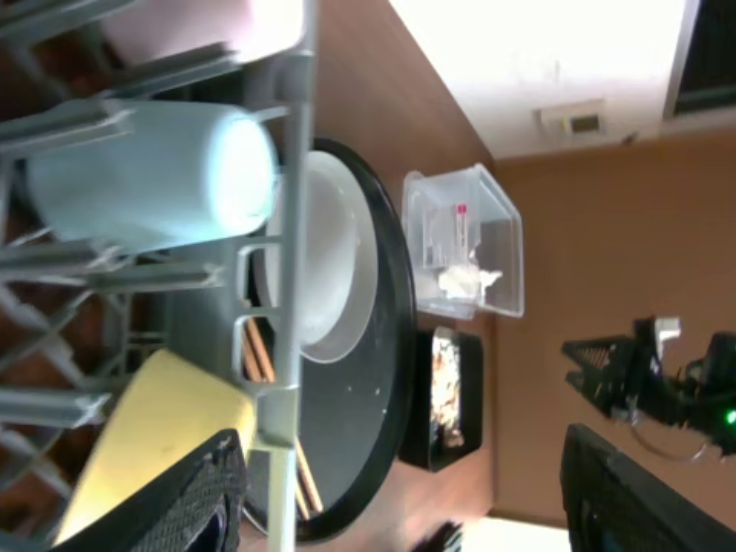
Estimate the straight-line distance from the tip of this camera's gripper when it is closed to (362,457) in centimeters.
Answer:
46.8

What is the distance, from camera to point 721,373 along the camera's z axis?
54.8cm

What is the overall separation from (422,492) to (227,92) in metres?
0.589

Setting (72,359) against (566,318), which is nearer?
(72,359)

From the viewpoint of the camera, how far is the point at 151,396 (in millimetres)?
196

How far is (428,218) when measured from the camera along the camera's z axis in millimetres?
653

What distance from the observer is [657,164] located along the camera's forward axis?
1.057m

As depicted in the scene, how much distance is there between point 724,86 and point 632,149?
21.1cm

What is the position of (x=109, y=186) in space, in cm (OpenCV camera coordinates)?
(-10.9, -3.8, 21.9)

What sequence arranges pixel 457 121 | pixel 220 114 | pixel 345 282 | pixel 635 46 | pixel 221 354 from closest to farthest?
1. pixel 220 114
2. pixel 221 354
3. pixel 345 282
4. pixel 635 46
5. pixel 457 121

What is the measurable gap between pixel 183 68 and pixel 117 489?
201 mm

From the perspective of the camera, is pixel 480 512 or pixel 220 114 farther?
pixel 480 512

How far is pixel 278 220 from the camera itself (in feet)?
0.925

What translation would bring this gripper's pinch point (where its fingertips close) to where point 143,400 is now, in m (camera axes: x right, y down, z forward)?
(-0.090, 0.013, 0.098)

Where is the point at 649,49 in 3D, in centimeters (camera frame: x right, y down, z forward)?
(43.5, -35.1, 73.5)

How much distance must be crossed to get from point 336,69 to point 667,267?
0.851 m

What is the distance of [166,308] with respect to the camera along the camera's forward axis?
0.988 ft

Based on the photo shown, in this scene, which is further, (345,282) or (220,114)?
(345,282)

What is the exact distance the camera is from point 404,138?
2.268 ft

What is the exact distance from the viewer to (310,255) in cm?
46.0

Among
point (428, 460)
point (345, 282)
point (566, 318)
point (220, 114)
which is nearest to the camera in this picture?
point (220, 114)

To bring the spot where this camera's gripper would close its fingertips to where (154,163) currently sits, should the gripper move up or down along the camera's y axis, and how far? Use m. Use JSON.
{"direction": "up", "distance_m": 0.081}

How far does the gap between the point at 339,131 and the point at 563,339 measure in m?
0.786

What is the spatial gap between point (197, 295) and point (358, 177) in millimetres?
279

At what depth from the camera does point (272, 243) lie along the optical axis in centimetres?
28.2

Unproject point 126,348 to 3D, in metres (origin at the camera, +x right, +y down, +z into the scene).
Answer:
(-0.130, 0.039, 0.279)

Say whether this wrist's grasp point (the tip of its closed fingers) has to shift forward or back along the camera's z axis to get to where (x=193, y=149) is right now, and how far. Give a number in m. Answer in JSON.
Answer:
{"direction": "forward", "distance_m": 0.115}
